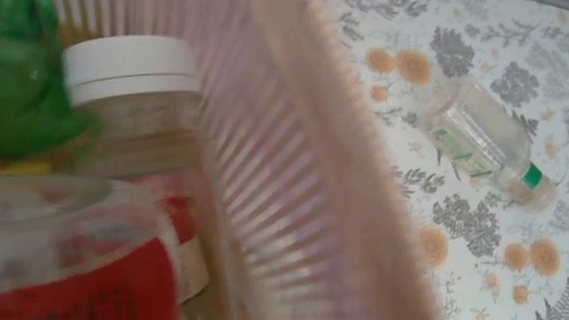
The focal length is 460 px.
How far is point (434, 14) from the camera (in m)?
0.512
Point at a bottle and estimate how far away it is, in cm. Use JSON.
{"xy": [471, 128], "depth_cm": 42.3}
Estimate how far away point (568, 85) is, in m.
0.564
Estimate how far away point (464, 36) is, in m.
0.521
